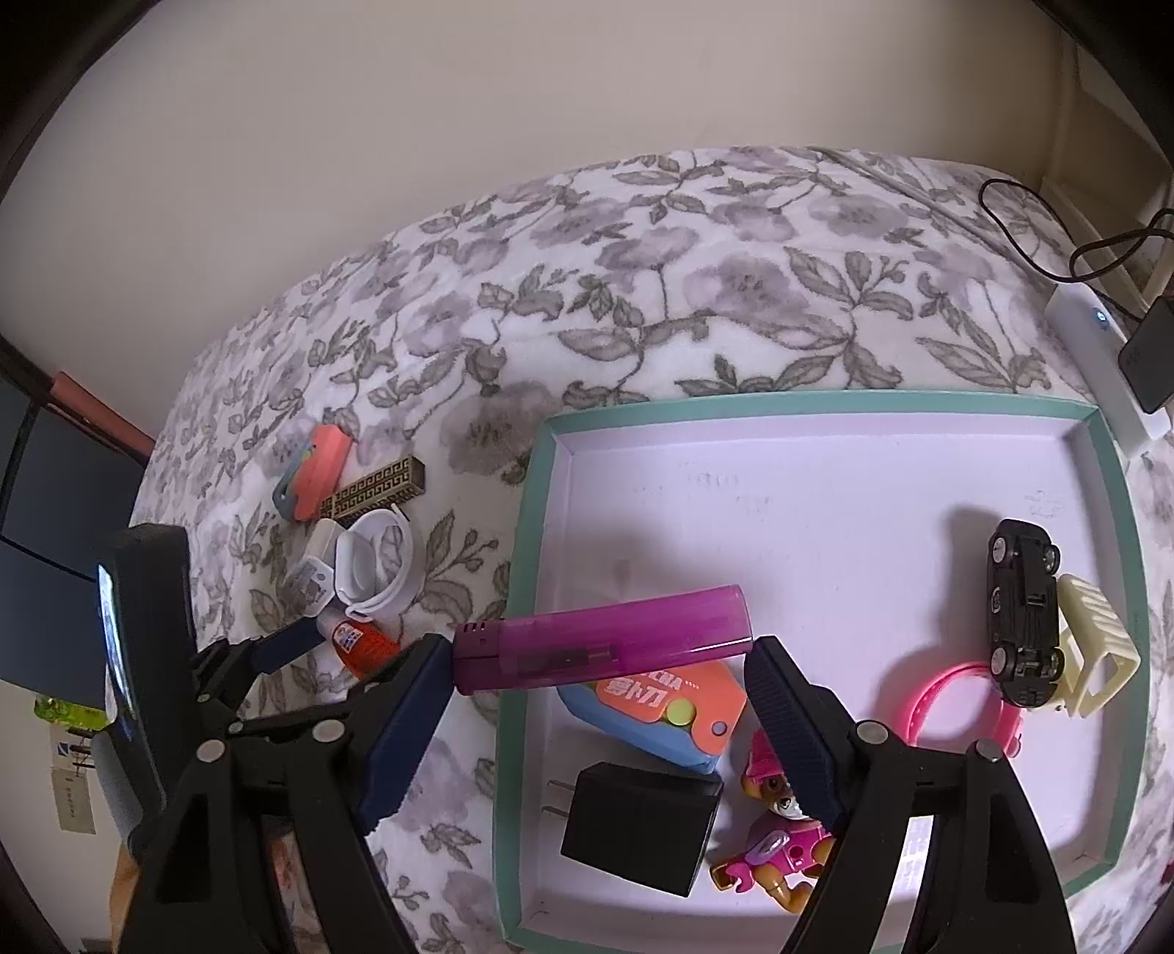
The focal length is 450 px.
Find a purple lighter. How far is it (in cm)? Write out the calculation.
Position in the image: (706, 624)
Edge pixels: (595, 607), (605, 677)
Apparent size = √((605 - 595)² + (677 - 607)²) = 71 px
Physical size ≈ 1.8 cm
Distance = focal length · physical size / apparent size = 450 · 1.8 / 71 = 11.4 cm
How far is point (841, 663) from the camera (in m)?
0.150
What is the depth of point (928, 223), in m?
0.205
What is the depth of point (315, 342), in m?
0.363
